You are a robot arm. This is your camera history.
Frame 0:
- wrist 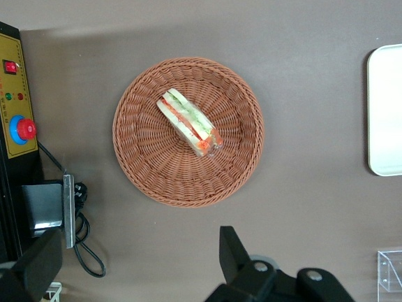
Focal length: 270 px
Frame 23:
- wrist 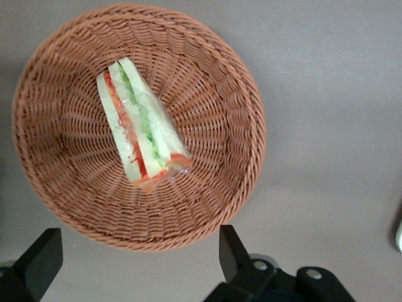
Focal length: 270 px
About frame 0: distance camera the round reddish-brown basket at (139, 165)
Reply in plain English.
The camera's distance to the round reddish-brown basket at (139, 165) comes out to 0.564 metres.
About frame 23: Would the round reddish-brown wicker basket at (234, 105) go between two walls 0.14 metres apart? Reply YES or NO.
NO
